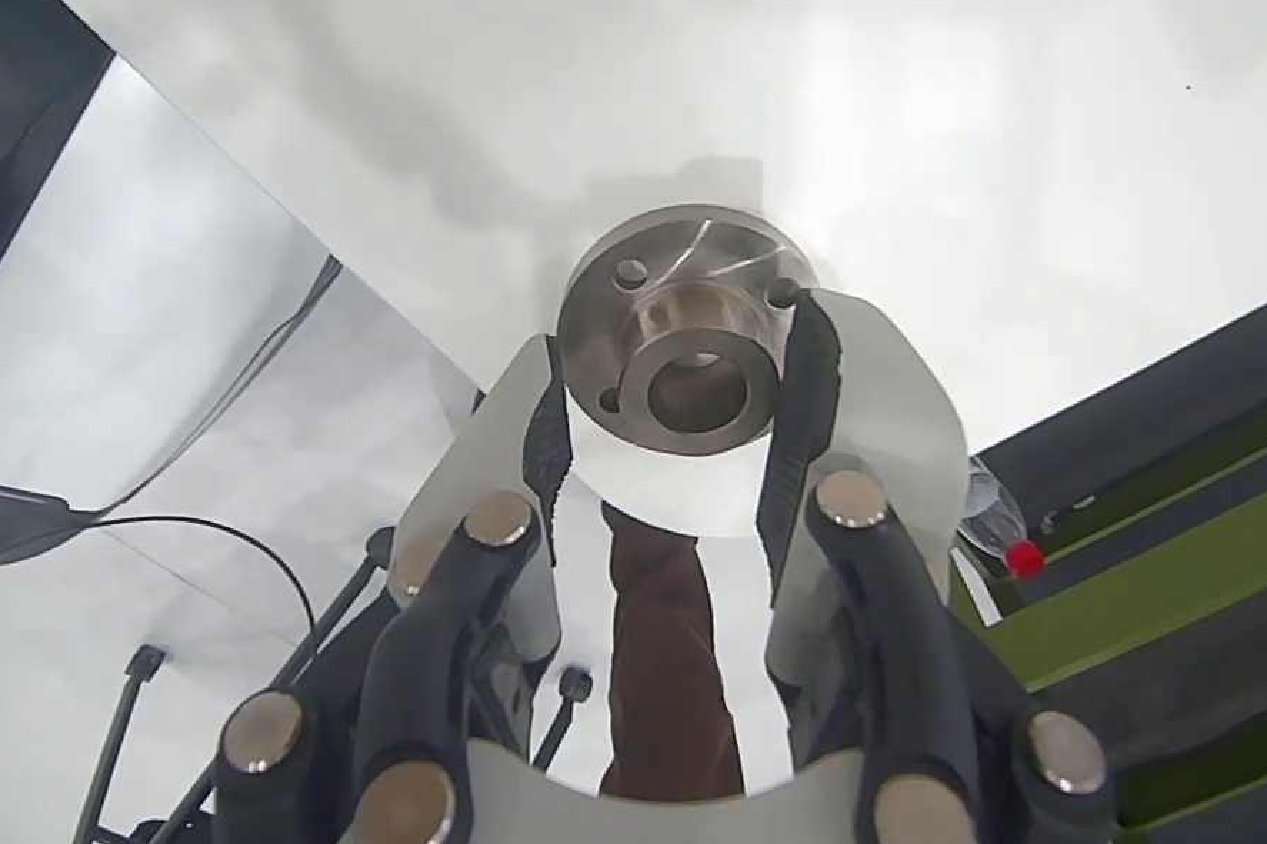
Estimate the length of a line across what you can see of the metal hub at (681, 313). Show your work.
Real size ≈ 4.7 cm
Opposite edges: (640, 449), (715, 206)
Size in pixels = √((715 − 640)² + (449 − 206)²) = 254 px
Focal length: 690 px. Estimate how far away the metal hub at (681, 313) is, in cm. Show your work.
Depth = focal length × real size ÷ size in pixels = 690 × 4.7 ÷ 254 = 12.8 cm
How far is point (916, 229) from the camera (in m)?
0.132
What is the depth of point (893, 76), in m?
0.117
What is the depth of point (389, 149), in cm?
12.3
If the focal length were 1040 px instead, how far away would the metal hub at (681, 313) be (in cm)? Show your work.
Depth = focal length × real size ÷ size in pixels = 1040 × 4.7 ÷ 254 = 19.2 cm
